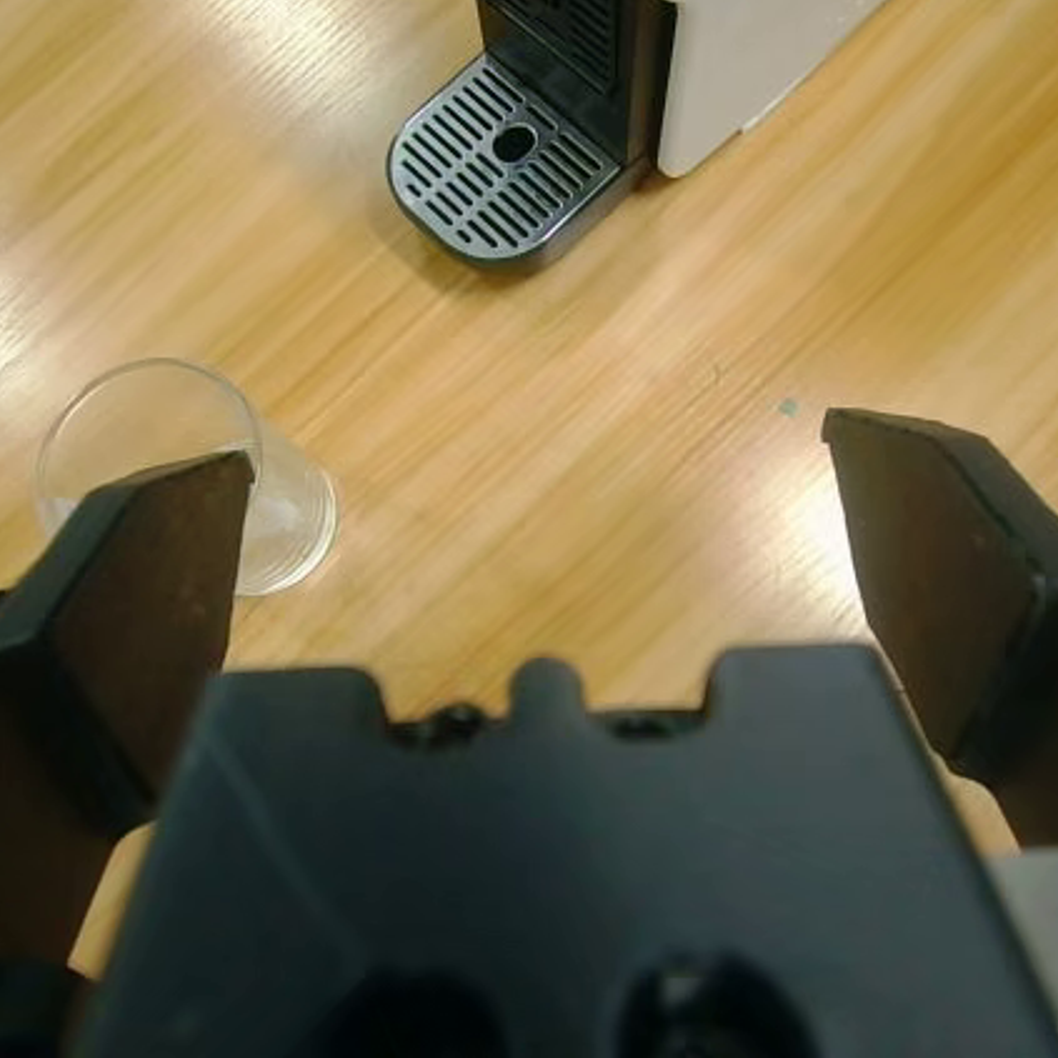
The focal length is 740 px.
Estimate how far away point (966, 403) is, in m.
0.305
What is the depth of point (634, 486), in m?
0.306
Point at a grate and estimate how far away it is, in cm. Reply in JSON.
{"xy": [488, 168], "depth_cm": 31.1}
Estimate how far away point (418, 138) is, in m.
0.316
